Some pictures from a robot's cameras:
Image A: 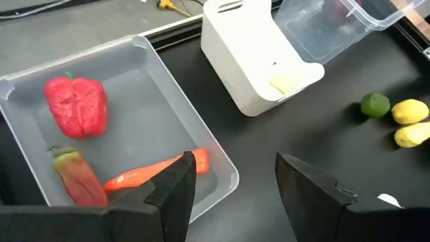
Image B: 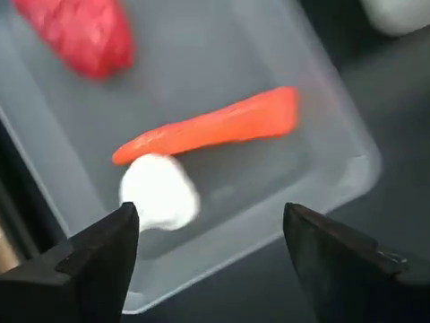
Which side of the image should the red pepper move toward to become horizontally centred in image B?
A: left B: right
B

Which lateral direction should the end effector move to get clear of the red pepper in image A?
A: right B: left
A

